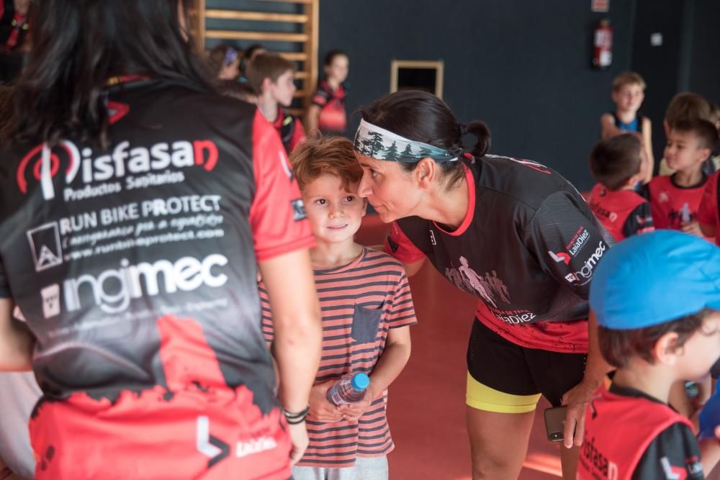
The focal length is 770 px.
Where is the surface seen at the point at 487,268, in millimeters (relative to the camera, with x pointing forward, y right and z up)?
(2189, 360, -82)

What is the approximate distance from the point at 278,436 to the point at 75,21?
777 millimetres

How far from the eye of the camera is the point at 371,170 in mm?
2119

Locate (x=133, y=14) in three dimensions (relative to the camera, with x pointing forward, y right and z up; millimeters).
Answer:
(1271, -372, 371)

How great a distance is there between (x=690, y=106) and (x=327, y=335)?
4340mm

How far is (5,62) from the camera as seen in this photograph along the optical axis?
16.3 ft

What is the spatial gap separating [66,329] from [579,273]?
1294mm

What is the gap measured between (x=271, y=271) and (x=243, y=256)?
66mm

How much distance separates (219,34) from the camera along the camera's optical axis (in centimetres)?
815

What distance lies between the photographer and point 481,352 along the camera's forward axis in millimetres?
2535

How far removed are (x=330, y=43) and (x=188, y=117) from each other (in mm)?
8097

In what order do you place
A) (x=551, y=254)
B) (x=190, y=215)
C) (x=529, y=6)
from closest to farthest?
1. (x=190, y=215)
2. (x=551, y=254)
3. (x=529, y=6)

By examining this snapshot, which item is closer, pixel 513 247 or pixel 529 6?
pixel 513 247

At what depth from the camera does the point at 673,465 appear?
142cm

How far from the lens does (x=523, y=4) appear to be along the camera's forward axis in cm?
1034

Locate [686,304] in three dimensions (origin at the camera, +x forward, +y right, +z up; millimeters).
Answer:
(1446, 611, -121)

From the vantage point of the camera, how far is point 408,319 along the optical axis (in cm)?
217

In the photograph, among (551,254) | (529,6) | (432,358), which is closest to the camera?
(551,254)

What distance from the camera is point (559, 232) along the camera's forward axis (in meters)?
2.01

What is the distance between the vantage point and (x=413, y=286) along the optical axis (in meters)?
6.29

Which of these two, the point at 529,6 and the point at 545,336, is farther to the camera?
the point at 529,6

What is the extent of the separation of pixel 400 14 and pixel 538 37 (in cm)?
219
